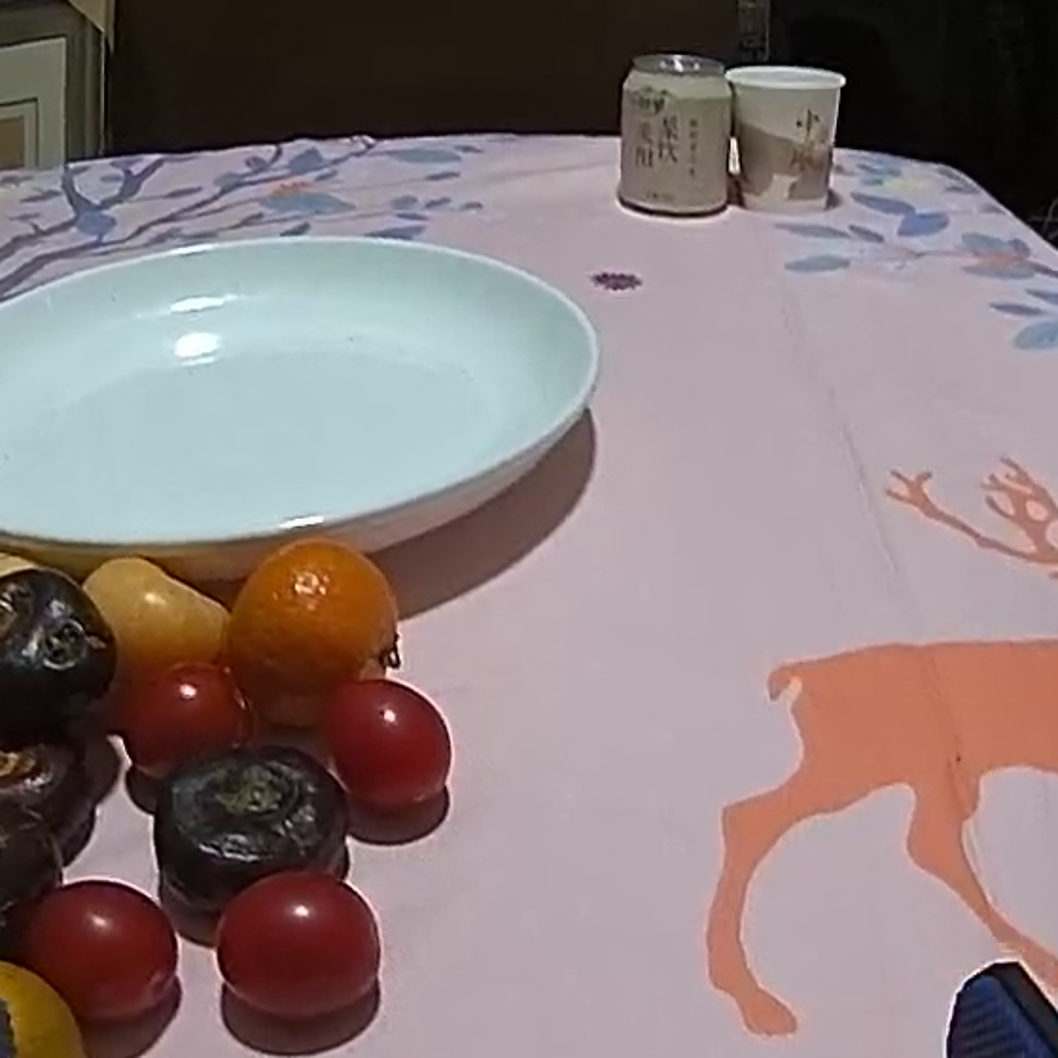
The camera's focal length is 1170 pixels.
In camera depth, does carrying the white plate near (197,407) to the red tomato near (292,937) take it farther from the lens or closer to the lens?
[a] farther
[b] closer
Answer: [b]
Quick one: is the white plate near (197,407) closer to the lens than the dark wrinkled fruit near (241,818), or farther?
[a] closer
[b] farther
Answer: [b]
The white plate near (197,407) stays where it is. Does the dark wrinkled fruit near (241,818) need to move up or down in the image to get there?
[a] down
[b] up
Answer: [b]
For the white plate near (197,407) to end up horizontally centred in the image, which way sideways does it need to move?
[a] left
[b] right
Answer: [b]
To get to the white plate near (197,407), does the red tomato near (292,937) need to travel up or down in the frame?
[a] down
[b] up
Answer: [b]
